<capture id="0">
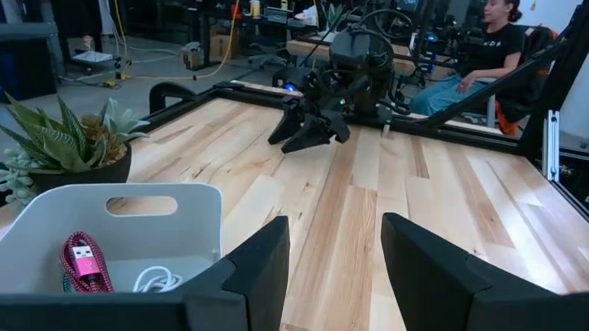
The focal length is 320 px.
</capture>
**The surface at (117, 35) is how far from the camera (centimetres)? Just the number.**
453.6

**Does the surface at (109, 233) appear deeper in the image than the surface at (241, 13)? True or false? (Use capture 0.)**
False

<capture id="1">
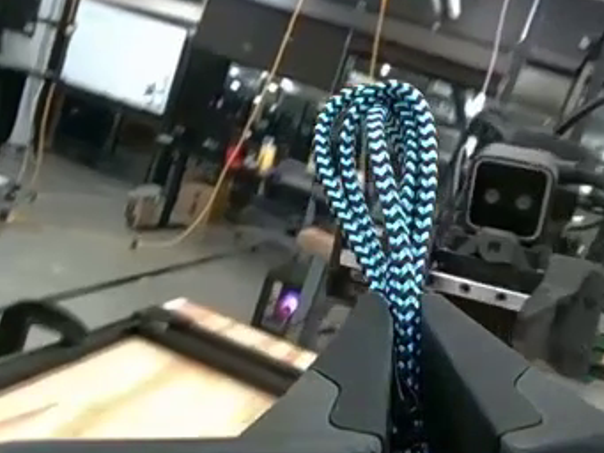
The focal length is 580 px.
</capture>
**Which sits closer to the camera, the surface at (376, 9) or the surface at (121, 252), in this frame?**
surface at (121, 252)

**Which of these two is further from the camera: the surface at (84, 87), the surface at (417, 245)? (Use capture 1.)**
surface at (84, 87)

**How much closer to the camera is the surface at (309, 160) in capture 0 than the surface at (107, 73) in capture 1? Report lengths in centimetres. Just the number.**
407.8

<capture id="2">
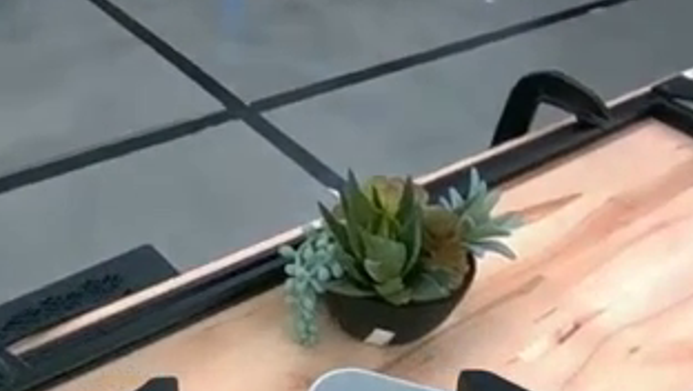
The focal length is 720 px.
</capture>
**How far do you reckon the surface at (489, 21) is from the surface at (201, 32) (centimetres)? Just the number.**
125.1

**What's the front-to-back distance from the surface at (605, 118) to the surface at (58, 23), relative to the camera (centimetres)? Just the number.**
194.9

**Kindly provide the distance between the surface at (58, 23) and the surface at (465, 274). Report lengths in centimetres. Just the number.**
263.2

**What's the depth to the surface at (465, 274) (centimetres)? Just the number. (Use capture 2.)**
45.4

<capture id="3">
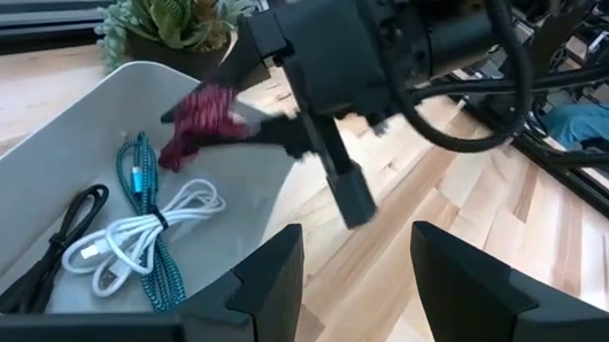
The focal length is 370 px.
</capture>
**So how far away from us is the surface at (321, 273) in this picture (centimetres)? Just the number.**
31.1

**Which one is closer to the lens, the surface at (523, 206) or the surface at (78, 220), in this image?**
surface at (78, 220)

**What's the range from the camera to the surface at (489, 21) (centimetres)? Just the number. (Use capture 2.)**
326.4

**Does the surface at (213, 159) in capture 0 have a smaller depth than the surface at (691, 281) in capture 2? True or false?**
True

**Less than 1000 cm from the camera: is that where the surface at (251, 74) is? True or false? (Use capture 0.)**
True

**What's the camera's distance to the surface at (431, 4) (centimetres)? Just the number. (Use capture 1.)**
443.4

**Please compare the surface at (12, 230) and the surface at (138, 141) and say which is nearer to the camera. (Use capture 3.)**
surface at (12, 230)

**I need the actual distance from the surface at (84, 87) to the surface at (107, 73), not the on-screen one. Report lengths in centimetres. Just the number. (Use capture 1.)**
23.2

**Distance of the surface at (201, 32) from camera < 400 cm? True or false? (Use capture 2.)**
True

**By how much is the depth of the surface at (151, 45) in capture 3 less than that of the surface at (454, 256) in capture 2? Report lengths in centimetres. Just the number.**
9.0

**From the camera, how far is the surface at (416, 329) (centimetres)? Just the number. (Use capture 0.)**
7.9

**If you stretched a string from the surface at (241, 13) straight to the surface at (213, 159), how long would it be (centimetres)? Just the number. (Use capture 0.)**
409.8

